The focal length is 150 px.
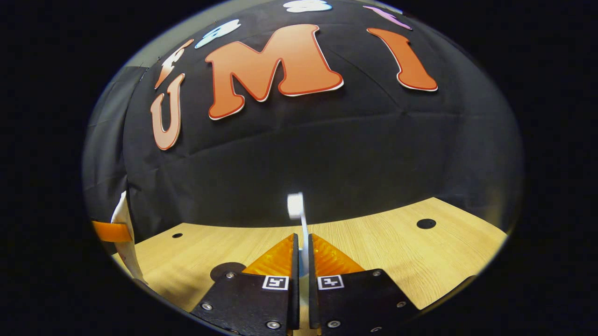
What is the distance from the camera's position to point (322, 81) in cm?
31.0

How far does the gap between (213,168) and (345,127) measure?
42.1 centimetres

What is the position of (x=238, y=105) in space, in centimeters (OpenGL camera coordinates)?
(-17.2, 20.7, -34.9)

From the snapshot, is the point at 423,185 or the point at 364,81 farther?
the point at 423,185

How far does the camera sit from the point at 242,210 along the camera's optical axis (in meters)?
0.472

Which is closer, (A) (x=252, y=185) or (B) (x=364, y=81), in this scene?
(B) (x=364, y=81)

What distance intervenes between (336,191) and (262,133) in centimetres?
27.2

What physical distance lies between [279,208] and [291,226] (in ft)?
0.295

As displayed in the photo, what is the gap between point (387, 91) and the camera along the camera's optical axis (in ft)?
0.982

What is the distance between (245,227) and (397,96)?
71.9cm

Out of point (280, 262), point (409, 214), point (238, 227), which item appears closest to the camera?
point (280, 262)

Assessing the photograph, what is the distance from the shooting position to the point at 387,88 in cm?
29.6

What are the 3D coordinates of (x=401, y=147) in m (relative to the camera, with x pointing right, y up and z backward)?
(0.286, 0.079, -0.348)

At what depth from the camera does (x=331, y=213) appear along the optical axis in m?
0.440

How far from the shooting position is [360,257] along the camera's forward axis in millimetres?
263

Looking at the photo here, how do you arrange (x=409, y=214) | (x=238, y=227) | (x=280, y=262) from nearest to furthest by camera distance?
(x=280, y=262) → (x=409, y=214) → (x=238, y=227)

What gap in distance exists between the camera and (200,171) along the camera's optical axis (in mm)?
436

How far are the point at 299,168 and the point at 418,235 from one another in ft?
1.274

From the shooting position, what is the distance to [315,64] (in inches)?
11.53

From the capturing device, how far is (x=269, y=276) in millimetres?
61

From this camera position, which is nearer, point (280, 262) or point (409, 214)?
point (280, 262)

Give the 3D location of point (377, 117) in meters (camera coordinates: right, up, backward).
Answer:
(0.201, 0.161, -0.331)

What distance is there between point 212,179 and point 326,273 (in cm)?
48.7
